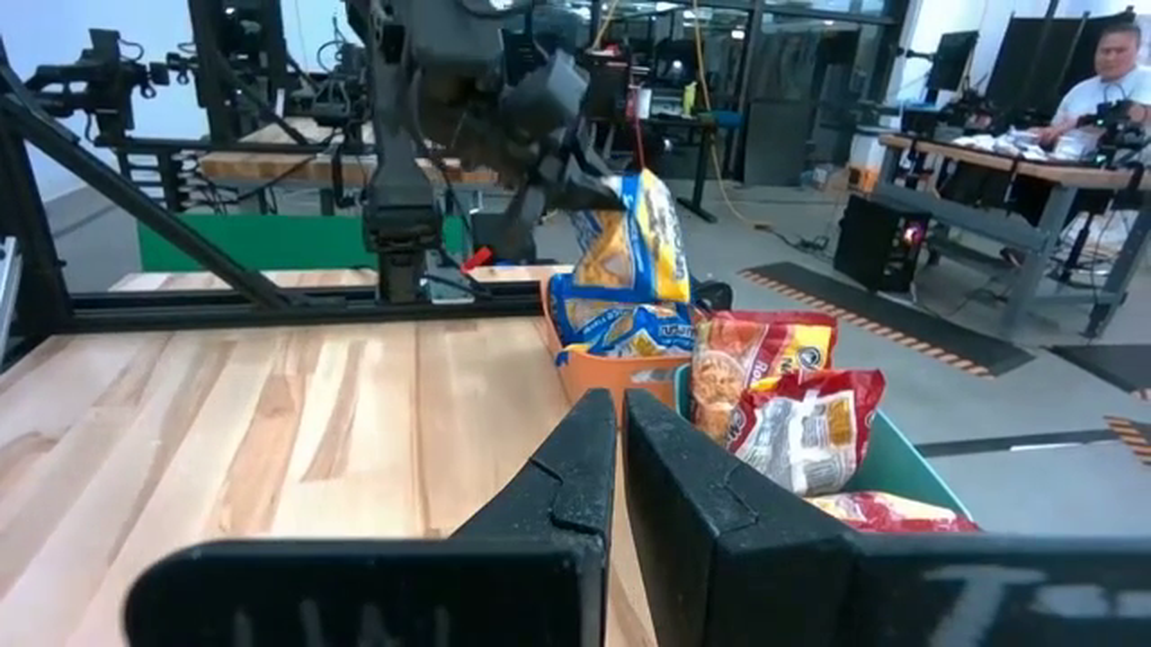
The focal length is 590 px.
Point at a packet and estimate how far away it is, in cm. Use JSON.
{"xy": [804, 414], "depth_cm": 37.5}
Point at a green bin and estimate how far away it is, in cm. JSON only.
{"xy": [896, 473], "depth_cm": 37.6}
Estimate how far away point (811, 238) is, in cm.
439.6
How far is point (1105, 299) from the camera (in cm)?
296.0
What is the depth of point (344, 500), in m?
0.41
